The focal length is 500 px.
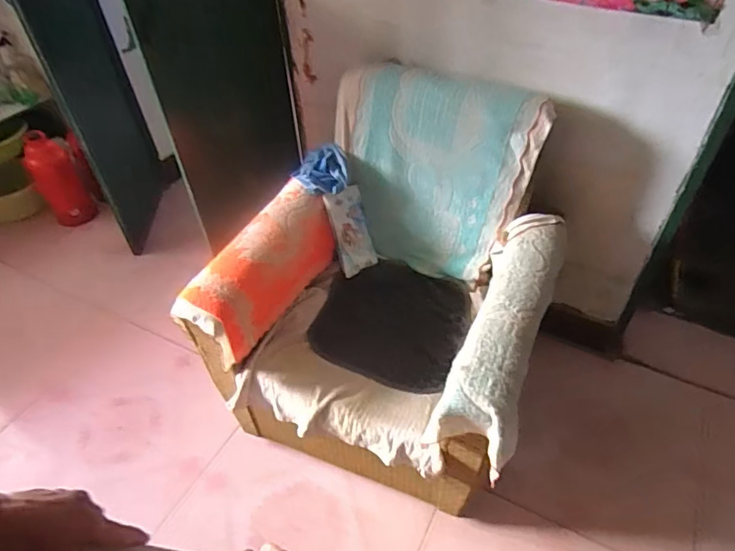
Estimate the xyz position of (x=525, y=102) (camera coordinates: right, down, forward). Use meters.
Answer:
(0.350, -0.384, 1.080)

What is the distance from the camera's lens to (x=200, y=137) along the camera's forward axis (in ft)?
4.739

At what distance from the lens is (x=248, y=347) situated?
1153 mm

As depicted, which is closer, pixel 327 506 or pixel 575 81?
pixel 575 81

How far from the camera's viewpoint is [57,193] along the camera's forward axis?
77.51 inches

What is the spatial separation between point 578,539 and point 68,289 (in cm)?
182.5

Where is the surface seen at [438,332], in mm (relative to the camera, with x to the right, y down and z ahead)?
(177, 141, 1224)

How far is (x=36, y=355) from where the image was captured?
162.7cm

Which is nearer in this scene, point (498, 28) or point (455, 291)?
point (498, 28)

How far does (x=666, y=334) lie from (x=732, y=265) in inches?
19.65

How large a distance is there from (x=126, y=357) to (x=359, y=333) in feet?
2.772

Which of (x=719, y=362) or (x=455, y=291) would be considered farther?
(x=719, y=362)

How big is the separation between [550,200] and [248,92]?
2.818ft

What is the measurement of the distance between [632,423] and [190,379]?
1.316 m

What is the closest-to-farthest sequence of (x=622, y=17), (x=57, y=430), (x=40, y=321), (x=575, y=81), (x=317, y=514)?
(x=622, y=17), (x=575, y=81), (x=317, y=514), (x=57, y=430), (x=40, y=321)

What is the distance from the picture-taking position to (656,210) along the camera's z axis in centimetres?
121.0

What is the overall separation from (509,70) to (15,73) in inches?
70.93

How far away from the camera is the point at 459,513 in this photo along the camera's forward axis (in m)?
1.217

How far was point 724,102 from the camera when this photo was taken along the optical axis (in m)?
0.983

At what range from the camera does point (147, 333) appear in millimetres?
1690

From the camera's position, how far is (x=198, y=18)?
1.163m

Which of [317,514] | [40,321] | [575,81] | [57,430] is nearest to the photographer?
[575,81]

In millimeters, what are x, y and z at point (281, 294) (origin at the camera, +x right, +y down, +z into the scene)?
(-206, 47, 1220)
